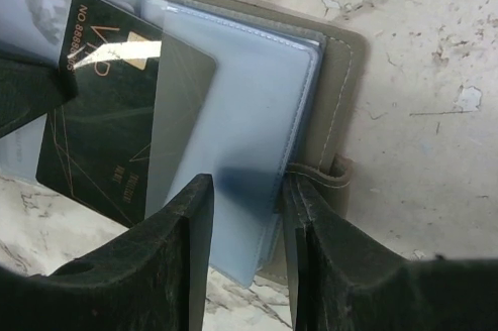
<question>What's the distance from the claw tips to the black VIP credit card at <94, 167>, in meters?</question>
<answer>0.066</answer>
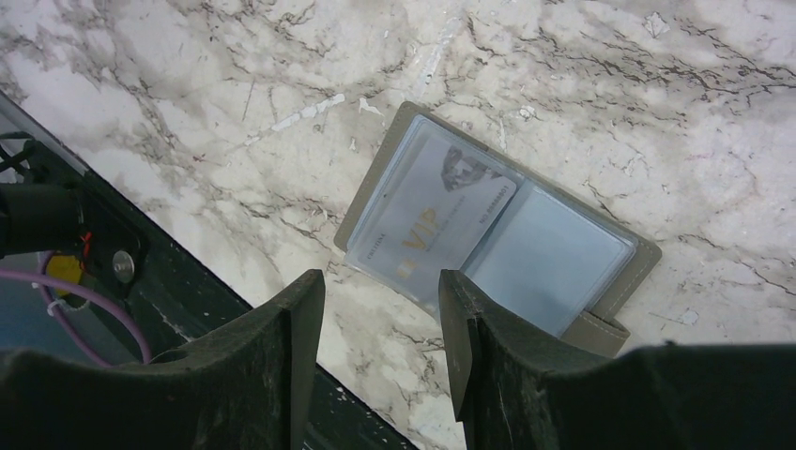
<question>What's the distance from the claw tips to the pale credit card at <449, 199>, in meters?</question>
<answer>0.088</answer>
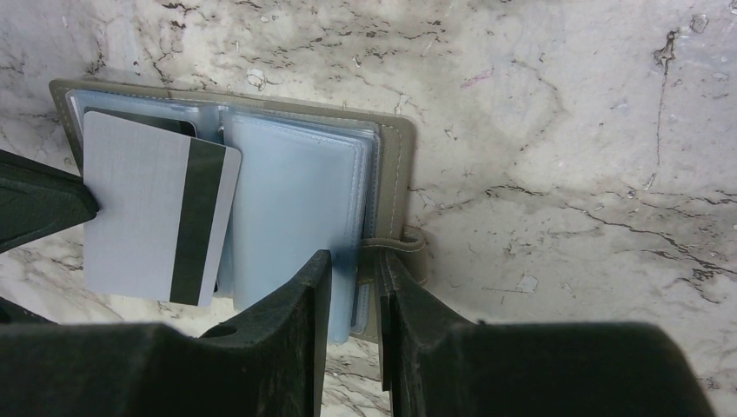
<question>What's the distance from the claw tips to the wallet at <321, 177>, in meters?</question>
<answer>0.034</answer>
